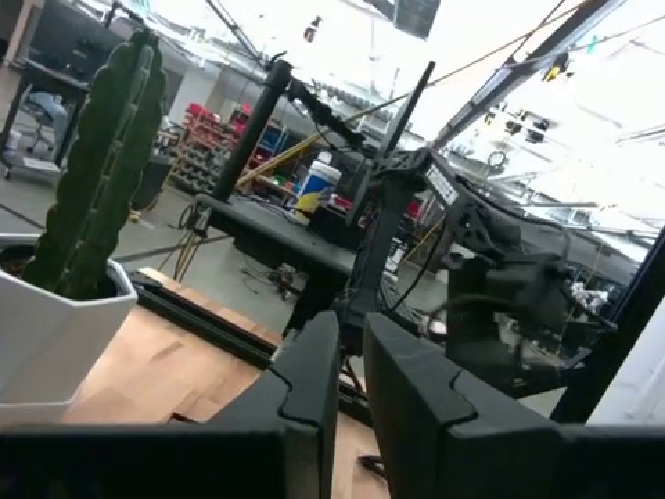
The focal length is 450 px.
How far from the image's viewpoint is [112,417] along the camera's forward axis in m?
0.464

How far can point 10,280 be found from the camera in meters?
0.344

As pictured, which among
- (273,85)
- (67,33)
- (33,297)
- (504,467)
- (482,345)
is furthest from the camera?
(67,33)

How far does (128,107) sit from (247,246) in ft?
2.796

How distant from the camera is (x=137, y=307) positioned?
0.738 meters

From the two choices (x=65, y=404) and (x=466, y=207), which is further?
(x=466, y=207)

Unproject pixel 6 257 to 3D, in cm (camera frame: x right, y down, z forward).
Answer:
(-28.7, 0.7, 38.0)

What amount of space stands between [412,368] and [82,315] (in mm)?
379

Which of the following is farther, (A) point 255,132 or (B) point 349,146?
(B) point 349,146

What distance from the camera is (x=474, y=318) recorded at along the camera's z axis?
51.4cm

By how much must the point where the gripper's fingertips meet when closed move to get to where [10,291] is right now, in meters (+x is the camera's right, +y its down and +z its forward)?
(-0.264, 0.016, 0.237)

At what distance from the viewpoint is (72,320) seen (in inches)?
14.69

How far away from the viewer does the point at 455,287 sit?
1.753 feet

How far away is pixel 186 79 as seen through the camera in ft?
14.785

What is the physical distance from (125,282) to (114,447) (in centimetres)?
44.9

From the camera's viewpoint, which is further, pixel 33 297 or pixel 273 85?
pixel 273 85

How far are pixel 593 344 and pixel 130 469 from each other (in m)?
0.718

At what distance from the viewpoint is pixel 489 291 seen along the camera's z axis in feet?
1.649

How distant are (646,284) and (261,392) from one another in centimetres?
68.3

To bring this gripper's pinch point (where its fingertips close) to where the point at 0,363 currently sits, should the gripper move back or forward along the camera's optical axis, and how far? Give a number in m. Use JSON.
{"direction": "forward", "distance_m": 0.254}

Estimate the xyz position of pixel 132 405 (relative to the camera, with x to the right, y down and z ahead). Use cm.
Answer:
(-22.6, 17.5, 49.7)

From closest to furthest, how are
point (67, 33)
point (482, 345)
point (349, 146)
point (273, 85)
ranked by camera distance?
point (482, 345), point (273, 85), point (349, 146), point (67, 33)

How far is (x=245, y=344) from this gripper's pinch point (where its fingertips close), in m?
0.703

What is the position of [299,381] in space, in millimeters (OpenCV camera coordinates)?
(-5, 20, 70)

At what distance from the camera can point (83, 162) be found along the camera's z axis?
0.362 metres

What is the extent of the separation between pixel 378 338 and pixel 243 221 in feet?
3.723

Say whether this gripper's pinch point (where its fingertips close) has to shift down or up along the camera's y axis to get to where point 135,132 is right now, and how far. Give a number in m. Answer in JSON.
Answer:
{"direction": "up", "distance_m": 0.116}
